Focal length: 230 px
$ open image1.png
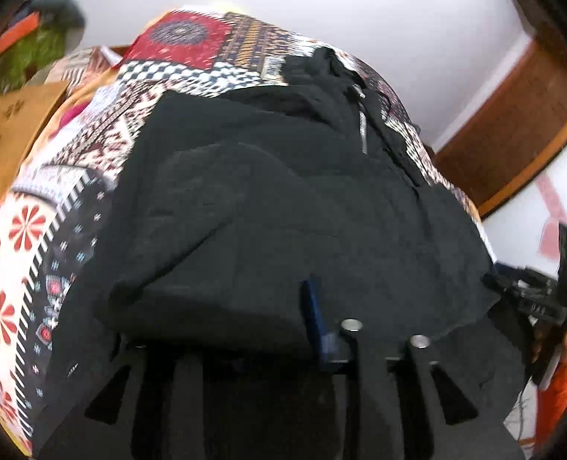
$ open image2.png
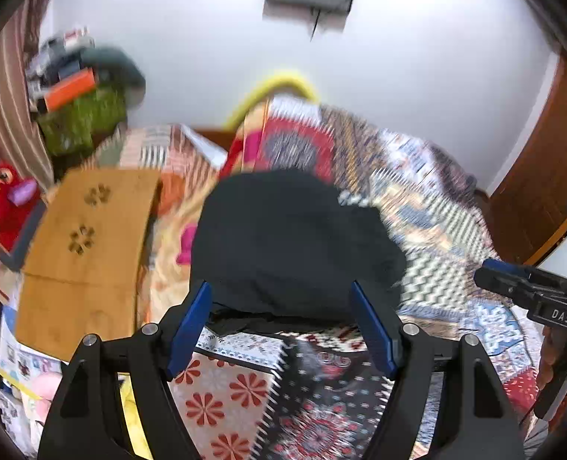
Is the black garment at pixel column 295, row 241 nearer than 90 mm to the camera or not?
nope
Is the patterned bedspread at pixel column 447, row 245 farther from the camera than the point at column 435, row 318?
yep
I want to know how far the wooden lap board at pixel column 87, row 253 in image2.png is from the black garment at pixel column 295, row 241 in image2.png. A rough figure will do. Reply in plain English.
Somewhere around 420 mm.
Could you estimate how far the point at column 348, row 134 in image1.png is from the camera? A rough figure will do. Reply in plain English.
Roughly 265 mm.
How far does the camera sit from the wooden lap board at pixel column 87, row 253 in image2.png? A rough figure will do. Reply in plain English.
That's 331 mm.
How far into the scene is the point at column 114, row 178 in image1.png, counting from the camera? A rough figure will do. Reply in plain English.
Roughly 154 mm.
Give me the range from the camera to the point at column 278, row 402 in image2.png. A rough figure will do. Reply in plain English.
Depth: 189 mm.
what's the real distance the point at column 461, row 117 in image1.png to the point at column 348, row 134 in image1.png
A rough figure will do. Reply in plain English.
Close to 2100 mm.
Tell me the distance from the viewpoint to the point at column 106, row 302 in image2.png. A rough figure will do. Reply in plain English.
About 296 mm.
